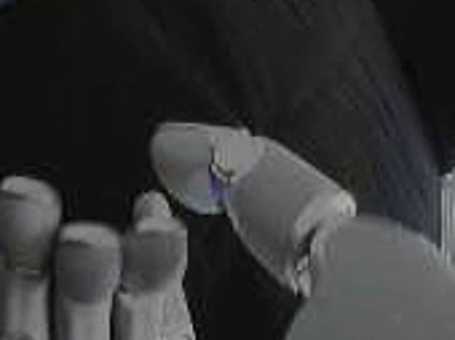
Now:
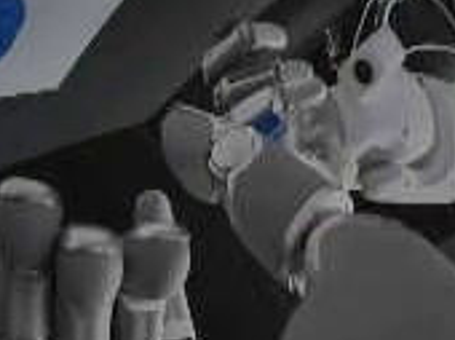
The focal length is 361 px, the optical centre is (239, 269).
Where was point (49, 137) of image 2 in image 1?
out of view
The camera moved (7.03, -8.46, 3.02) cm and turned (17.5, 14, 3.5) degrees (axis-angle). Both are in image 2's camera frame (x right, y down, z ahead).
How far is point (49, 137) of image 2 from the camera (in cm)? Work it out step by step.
Same point in image 1: out of view, so can't triangulate
Depth ≈ 45.2 cm
